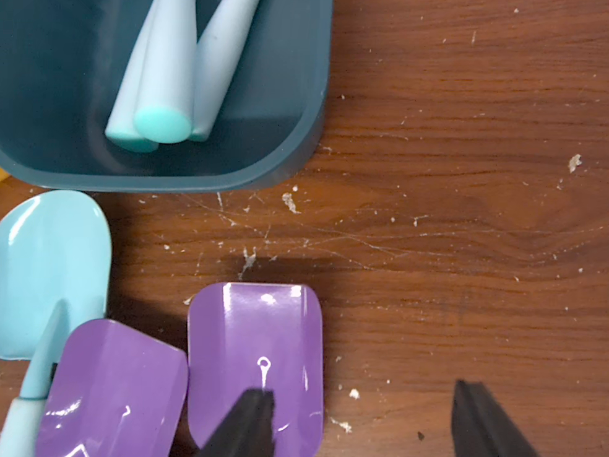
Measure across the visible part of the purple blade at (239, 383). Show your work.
Physical size ≈ 6.8 cm
Endpoints: (189, 383), (322, 384)
Size in the image = √((322 - 189)² + (384 - 383)²) = 133 px
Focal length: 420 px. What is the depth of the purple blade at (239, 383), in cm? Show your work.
Depth = focal length · physical size / size in the image = 420 · 6.8 / 133 = 21.5 cm
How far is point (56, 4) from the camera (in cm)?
23.0
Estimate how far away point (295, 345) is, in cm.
21.0
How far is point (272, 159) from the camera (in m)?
0.179
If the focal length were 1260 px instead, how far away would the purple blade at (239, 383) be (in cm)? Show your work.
Depth = focal length · physical size / size in the image = 1260 · 6.8 / 133 = 64.4 cm
